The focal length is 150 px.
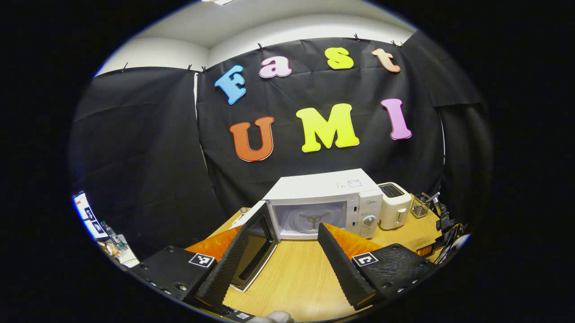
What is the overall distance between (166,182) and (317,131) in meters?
0.99

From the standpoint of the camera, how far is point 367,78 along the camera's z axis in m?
0.64

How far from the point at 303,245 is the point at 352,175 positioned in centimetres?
36.9

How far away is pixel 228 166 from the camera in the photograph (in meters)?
0.89

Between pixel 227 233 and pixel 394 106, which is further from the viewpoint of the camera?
pixel 394 106

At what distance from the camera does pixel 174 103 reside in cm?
68.5

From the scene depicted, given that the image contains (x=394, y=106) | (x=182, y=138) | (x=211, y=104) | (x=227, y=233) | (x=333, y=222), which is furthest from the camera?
(x=211, y=104)

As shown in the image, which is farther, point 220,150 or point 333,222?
point 220,150

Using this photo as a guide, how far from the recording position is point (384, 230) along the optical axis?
42.0cm

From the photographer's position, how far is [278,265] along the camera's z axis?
0.37 metres

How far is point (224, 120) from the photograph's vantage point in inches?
33.86

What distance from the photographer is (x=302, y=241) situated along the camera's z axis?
49.4 cm

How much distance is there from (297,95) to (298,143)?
0.33 meters

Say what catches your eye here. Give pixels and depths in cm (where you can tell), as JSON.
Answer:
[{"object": "pale wooden table", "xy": [296, 273]}, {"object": "small wire rack", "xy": [420, 205]}, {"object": "white microwave oven", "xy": [329, 203]}, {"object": "white toaster", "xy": [394, 204], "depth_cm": 37.8}]

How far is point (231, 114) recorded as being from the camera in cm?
84.8

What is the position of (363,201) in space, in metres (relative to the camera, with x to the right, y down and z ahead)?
(0.222, 0.122, 0.357)

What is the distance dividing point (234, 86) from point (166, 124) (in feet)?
1.79

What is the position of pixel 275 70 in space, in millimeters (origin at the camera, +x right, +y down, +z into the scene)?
(-69, -688, 744)
